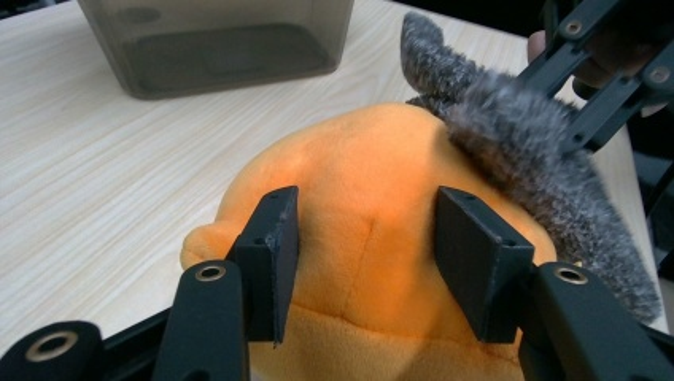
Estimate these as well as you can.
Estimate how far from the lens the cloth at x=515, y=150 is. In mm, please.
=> 109 millimeters
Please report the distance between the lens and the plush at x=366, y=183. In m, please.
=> 0.098 meters
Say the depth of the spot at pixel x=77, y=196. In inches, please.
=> 8.2 inches
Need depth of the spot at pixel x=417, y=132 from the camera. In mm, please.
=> 111 millimeters
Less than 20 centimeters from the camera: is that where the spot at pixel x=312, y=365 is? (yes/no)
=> yes
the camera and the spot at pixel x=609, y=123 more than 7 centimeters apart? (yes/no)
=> yes
